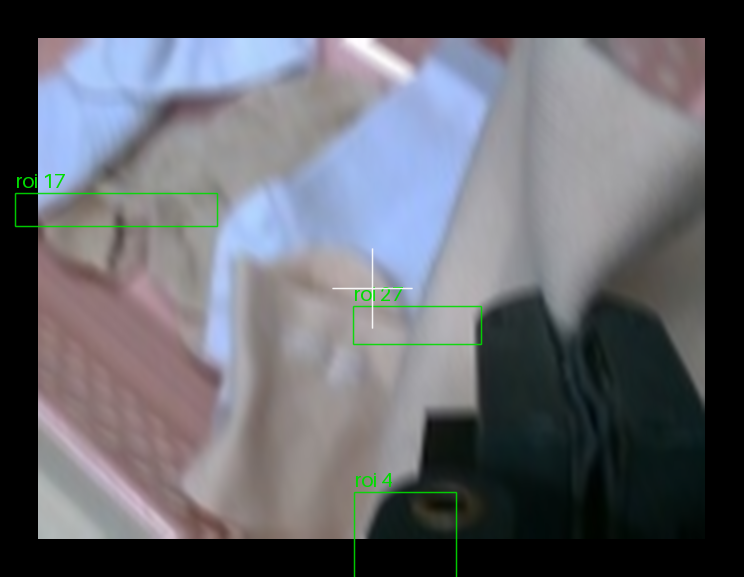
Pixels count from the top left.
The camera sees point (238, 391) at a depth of 27.0 cm.
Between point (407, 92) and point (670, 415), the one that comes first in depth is point (670, 415).
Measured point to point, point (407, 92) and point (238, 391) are 14.0 cm apart.
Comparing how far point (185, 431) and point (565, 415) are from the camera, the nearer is point (565, 415).
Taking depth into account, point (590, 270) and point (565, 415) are 3.6 cm apart.
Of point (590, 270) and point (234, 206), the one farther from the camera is point (234, 206).
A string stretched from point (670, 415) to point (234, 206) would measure 27.5 cm.
